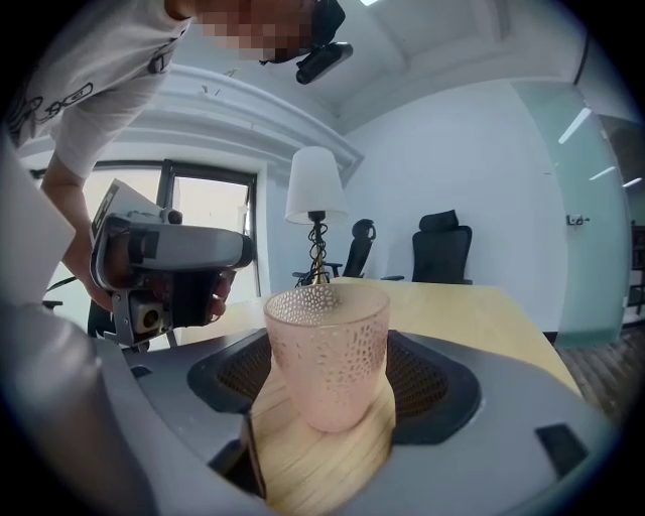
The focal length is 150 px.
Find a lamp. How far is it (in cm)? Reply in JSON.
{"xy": [316, 196], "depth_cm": 30.6}
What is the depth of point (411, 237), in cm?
132.4
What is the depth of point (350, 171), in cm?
179.5
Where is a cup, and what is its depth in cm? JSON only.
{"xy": [328, 332], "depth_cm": 6.2}
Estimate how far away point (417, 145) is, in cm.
117.0
